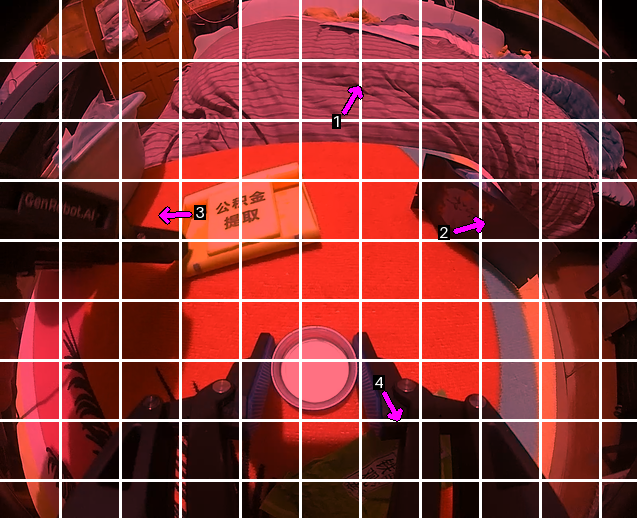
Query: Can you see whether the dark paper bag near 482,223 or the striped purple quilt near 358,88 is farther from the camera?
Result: Out of the dark paper bag near 482,223 and the striped purple quilt near 358,88, the one further from the camera is the striped purple quilt.
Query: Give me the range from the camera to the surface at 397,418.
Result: Looking through the camera, the surface at 397,418 is about 6.4 cm away.
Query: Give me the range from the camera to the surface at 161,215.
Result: From the lens, the surface at 161,215 is about 18.7 cm away.
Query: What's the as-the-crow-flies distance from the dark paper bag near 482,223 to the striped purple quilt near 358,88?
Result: The direct distance between the dark paper bag near 482,223 and the striped purple quilt near 358,88 works out to 32.2 cm.
